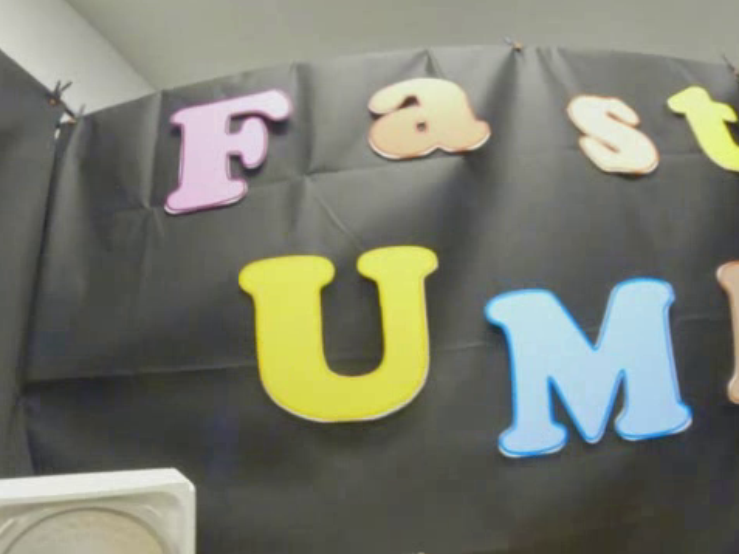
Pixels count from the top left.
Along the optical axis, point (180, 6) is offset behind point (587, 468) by 152 cm.
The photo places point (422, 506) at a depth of 74 cm.
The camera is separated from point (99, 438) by 79 cm.
